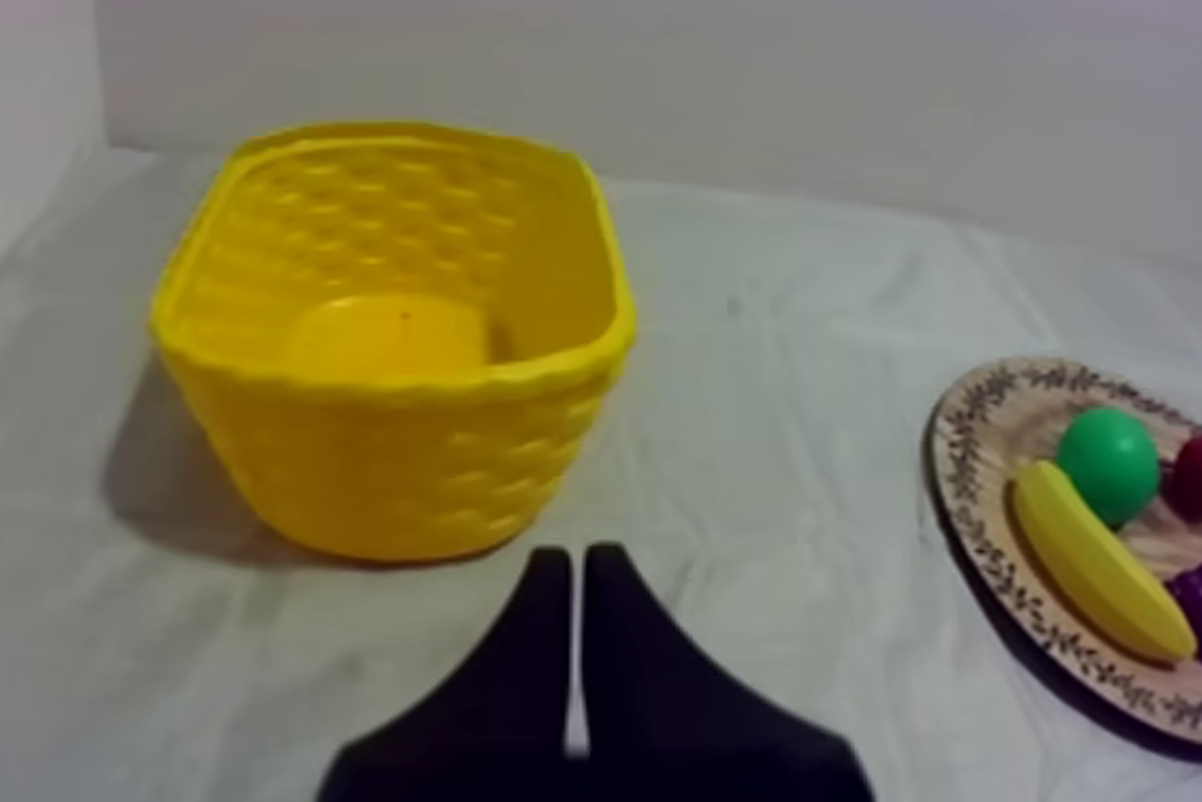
Set the gripper width for the basket at (395, 463): how wide is it? No need to be exact. Write numbers in words. seventeen centimetres
